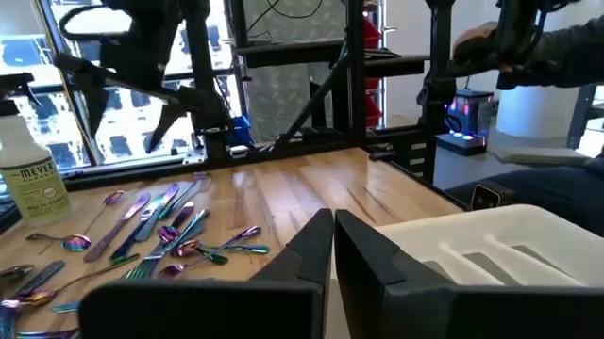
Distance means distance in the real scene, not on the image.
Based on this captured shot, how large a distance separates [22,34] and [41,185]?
2586 millimetres

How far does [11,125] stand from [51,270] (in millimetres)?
277

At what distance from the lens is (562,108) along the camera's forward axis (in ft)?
8.843

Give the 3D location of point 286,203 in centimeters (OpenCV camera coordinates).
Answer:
(-3.2, 5.5, 53.9)

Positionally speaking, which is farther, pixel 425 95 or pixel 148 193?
pixel 425 95

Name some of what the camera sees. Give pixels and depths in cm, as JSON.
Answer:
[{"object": "spray bottle", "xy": [28, 179], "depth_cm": 52.1}]

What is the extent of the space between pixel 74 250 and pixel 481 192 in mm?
592

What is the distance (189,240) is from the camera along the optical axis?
1.462ft

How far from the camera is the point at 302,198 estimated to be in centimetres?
55.3

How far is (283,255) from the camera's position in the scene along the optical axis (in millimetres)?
69

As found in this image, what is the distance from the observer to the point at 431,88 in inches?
32.31

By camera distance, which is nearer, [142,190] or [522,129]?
[142,190]

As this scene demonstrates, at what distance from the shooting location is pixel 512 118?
9.937ft

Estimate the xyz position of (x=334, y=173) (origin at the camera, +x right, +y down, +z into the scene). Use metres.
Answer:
(0.062, 0.003, 0.643)

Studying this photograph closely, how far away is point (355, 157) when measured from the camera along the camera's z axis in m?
0.728

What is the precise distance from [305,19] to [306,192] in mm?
1085

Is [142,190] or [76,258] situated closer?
[76,258]

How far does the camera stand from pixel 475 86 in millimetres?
3320
